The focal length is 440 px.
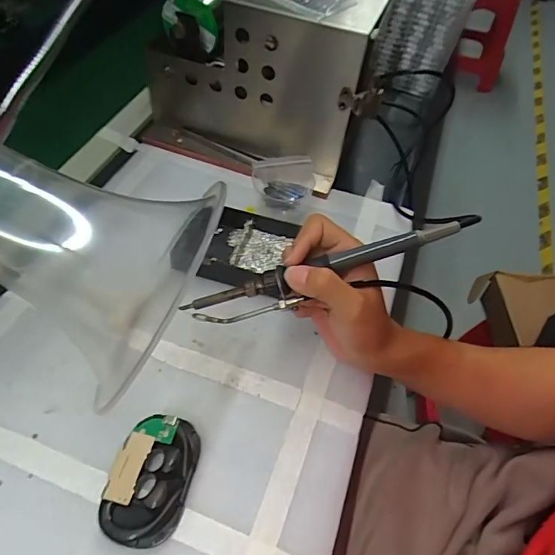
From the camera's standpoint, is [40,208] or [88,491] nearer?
[40,208]

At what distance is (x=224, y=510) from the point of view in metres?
0.305

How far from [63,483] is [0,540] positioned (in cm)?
4.6

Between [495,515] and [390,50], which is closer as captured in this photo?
[495,515]

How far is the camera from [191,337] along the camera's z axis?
1.253 feet

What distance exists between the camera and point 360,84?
423 mm

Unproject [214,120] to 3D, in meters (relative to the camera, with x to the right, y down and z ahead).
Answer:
(-0.075, -0.188, 0.515)

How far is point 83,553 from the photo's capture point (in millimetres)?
287

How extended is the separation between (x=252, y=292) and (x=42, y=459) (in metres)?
0.193

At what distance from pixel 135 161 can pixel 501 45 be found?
2.140m

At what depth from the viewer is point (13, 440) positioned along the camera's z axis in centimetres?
32.3

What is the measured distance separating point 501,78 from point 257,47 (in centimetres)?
197.8

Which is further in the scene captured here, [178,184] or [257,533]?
[178,184]

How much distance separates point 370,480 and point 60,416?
280 mm

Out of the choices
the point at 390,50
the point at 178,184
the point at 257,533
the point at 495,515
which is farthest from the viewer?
the point at 390,50

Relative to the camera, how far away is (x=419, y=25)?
59.9 centimetres

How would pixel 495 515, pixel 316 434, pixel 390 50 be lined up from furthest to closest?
pixel 390 50
pixel 495 515
pixel 316 434

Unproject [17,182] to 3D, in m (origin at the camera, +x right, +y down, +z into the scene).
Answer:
(-0.156, -0.057, 0.260)

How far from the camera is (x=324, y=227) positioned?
1.076 ft

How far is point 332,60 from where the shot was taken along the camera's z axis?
43.6 centimetres

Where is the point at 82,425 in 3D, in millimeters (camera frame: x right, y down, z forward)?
(-148, 112, 334)

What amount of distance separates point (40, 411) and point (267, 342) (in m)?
0.186

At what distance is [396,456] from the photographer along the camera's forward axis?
43.4cm
